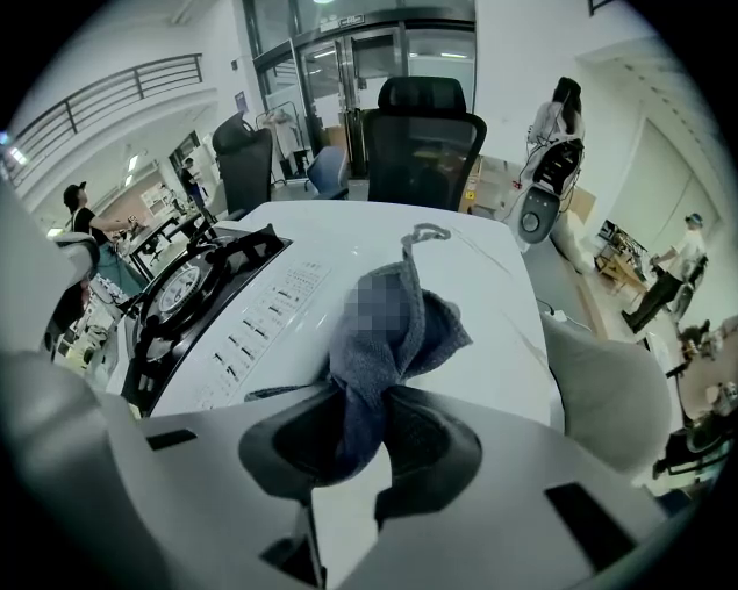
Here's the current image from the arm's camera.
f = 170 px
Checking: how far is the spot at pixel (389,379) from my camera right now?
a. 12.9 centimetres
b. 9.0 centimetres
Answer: b
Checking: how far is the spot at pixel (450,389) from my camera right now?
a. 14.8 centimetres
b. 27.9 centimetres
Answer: a
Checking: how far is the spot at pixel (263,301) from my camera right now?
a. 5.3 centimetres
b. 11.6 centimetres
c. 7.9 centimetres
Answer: b
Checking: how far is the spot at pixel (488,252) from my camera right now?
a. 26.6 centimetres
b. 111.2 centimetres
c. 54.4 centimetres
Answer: a
